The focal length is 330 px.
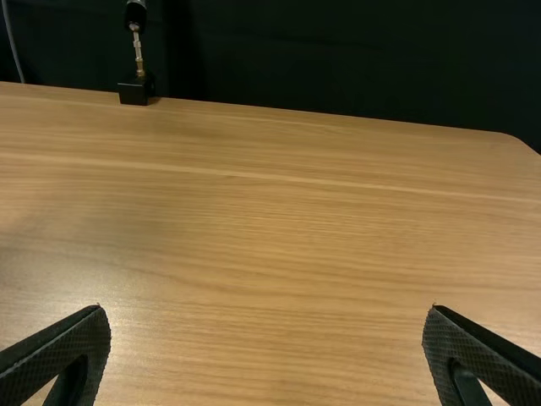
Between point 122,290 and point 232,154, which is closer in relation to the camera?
point 122,290

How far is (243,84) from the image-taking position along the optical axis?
699mm

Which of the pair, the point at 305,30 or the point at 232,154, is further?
the point at 305,30

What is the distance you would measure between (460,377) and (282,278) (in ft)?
0.694

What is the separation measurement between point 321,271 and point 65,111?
472 mm

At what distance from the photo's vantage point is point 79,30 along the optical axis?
66.3cm

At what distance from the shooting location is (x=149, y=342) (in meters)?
0.230

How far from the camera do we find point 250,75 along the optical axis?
688mm

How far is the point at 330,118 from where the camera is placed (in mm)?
589

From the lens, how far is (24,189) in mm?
353

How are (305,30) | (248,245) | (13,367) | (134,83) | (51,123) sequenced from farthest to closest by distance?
(305,30)
(134,83)
(51,123)
(248,245)
(13,367)

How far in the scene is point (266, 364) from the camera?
22.7 cm

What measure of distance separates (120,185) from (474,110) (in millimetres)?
718

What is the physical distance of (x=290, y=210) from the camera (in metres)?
0.368

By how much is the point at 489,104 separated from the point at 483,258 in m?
0.509

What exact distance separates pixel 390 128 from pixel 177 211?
41.6 centimetres

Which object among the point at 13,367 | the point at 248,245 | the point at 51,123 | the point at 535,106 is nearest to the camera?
the point at 13,367

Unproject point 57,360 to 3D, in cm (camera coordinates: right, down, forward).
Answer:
(-4.7, 3.5, 7.3)

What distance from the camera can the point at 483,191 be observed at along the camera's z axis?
44.1 centimetres

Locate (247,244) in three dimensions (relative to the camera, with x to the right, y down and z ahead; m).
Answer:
(-0.017, 0.038, 0.319)

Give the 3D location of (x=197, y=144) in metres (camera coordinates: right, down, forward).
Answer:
(-0.096, -0.086, 0.467)

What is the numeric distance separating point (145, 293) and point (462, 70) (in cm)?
71.5

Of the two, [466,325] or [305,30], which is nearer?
[466,325]
